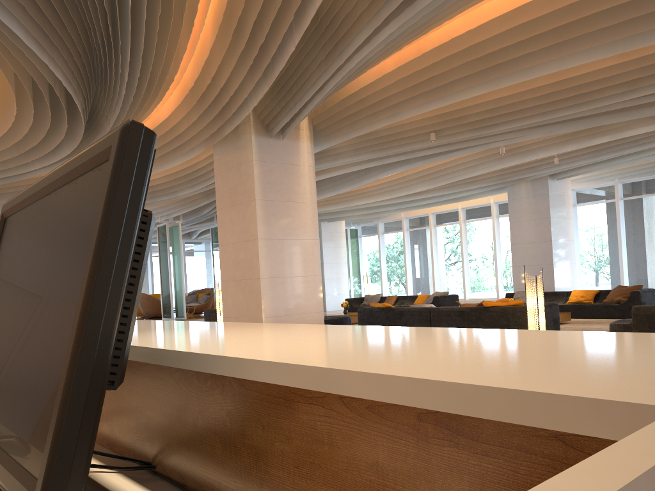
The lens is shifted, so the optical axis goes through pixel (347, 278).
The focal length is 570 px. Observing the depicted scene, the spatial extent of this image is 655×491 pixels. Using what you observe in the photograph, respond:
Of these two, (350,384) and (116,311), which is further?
(116,311)

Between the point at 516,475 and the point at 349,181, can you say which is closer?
the point at 516,475

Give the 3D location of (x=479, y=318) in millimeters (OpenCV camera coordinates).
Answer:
(2097, 642, 8994)

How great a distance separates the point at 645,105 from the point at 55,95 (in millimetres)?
9331

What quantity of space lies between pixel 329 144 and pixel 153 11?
4.46 meters

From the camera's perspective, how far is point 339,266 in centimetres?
2277

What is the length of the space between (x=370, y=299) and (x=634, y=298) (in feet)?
26.6

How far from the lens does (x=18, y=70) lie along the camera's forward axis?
21.9 feet

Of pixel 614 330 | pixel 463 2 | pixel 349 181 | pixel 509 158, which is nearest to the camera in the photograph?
pixel 463 2

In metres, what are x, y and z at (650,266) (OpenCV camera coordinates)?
(8.44, -0.33, 15.79)

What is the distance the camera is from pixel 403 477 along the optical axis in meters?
0.46

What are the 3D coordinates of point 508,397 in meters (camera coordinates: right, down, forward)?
(0.09, 0.07, 0.33)

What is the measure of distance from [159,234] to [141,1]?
14.2 metres

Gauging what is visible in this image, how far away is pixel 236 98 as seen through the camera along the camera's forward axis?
7.76 metres

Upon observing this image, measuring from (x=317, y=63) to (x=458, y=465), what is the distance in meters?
6.74

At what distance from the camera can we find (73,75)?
6.61 m

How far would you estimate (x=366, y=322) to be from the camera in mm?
10944

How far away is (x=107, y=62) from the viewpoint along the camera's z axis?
648 centimetres

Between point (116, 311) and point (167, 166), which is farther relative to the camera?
point (167, 166)

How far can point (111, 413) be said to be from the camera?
97 cm

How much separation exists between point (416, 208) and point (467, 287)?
3.38 metres

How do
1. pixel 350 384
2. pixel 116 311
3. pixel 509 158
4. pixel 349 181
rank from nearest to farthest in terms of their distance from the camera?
pixel 350 384 < pixel 116 311 < pixel 509 158 < pixel 349 181

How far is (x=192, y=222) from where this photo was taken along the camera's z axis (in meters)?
20.3
